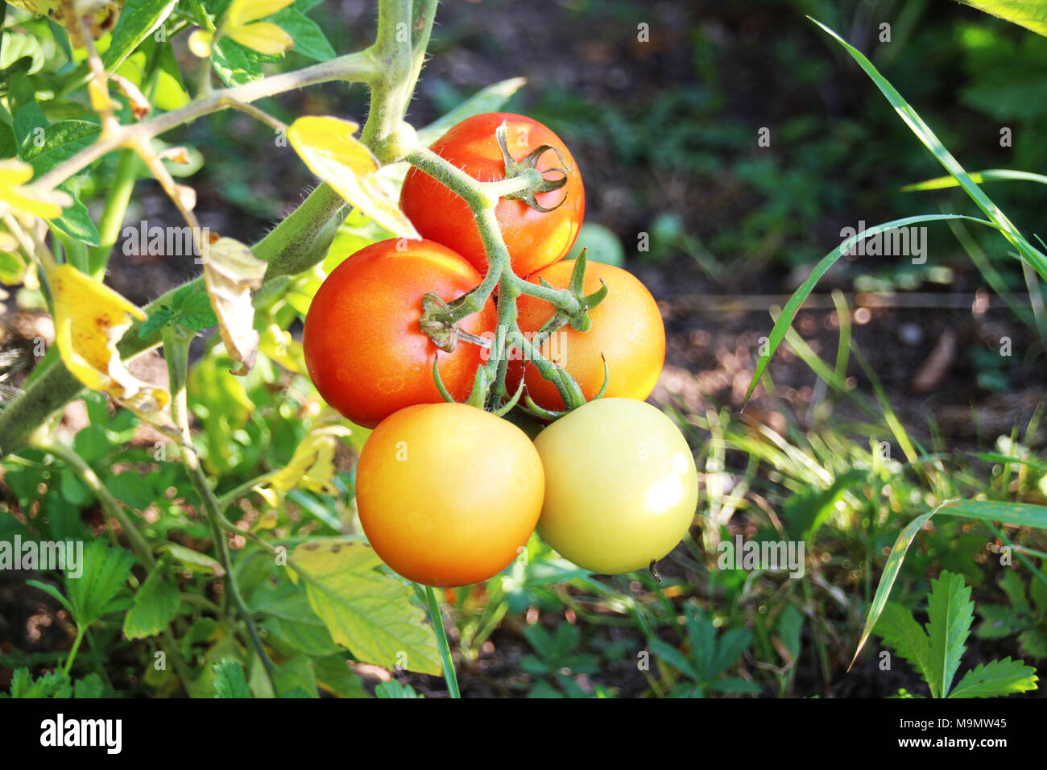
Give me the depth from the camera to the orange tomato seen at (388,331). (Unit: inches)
I'd say 17.3 in.
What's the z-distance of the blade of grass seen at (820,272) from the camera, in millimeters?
467 mm.
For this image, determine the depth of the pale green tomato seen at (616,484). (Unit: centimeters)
About 42.8 cm.
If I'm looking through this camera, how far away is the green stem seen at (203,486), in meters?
The camera is 0.516 m from the green stem seen at (203,486).
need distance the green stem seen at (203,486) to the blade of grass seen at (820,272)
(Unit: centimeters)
approx 24.6 cm
